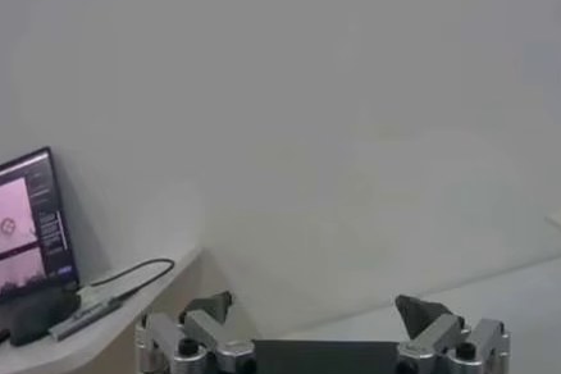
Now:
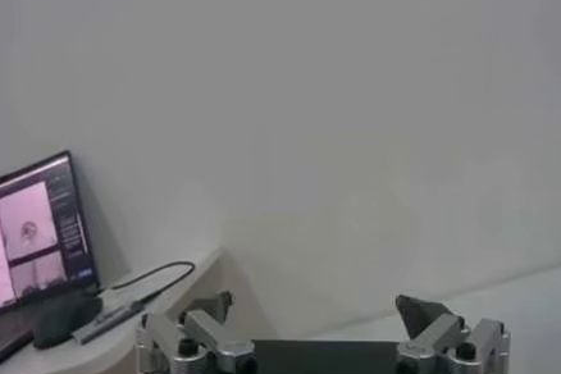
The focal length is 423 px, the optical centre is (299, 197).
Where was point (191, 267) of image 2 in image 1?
[170, 264]
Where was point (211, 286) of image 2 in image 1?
[191, 283]
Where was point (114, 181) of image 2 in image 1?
[95, 178]
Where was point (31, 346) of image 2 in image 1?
[7, 343]
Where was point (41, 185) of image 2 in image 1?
[21, 181]
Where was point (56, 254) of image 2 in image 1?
[35, 251]
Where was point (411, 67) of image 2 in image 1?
[390, 69]
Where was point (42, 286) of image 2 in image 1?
[21, 283]
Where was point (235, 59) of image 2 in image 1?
[216, 58]
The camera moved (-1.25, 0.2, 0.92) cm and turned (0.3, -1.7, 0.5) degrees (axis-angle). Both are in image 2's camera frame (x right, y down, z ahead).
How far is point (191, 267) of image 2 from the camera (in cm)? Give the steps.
Match in image 1: (170, 264)
Lens distortion: small
With the camera's turn undone = (170, 264) rotated by (-0.3, 1.7, -0.5) degrees = (184, 267)
Disparity in x = 184 - 191 = -7 px, too small to triangulate
Estimated depth ≈ 61.9 cm
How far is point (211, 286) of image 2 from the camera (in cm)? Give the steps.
Match in image 1: (191, 283)
Lens distortion: small
With the camera's turn undone = (191, 283) rotated by (-0.3, 1.7, -0.5) degrees = (205, 286)
Disparity in x = 205 - 211 = -6 px, too small to triangulate
Estimated depth ≈ 75.6 cm
